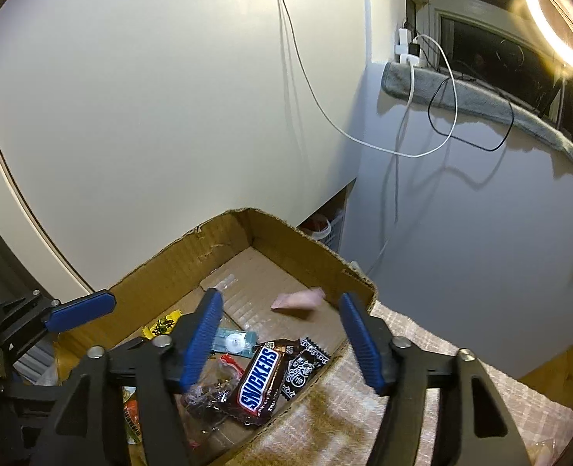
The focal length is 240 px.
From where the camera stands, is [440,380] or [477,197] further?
[477,197]

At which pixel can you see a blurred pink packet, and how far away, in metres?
(297, 300), 0.223 metres

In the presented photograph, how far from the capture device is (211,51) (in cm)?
19.1

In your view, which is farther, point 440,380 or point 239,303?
point 239,303

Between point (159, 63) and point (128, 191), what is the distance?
13.3 centimetres

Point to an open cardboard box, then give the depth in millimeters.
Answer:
[185,256], 222 millimeters

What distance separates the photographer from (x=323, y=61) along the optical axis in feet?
1.052

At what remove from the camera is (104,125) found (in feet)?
0.496

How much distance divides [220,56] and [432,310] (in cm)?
85.3

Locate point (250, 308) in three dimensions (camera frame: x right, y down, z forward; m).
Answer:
(-0.034, 0.072, 0.221)

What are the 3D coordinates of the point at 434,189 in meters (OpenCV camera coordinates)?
(0.351, -0.102, 0.483)

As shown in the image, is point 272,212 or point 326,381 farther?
point 272,212

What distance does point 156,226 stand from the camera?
24.7 cm

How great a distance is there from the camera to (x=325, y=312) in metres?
0.215

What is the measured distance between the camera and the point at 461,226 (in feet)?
1.537

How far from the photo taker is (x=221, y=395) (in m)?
0.142

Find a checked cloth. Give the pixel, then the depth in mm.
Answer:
[336, 415], 148 mm

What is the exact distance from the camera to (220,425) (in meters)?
0.140

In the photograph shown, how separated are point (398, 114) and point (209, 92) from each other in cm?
41.7

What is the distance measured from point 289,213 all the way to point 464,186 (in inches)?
15.83
